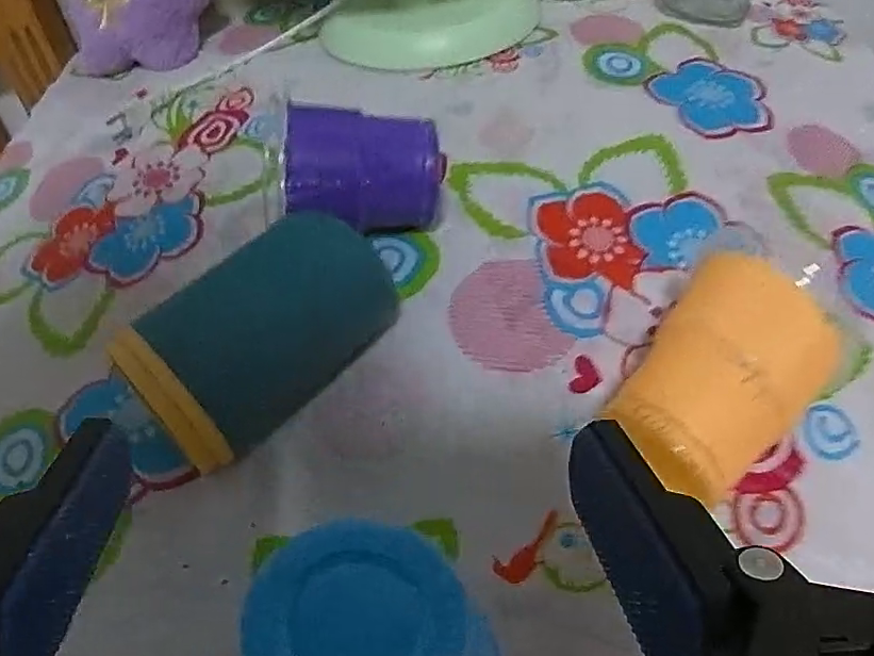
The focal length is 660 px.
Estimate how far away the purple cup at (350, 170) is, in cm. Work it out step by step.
True size ≈ 7.2 cm
Opposite edges: (284, 162), (443, 182)
Size in the image = √((443 - 284)² + (182 - 162)²) = 160 px
Distance from the camera = focal length × true size / size in the image = 660 × 7.2 / 160 = 29.7 cm
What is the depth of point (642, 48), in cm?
41.2
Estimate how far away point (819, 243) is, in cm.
26.5
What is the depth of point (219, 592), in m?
0.21
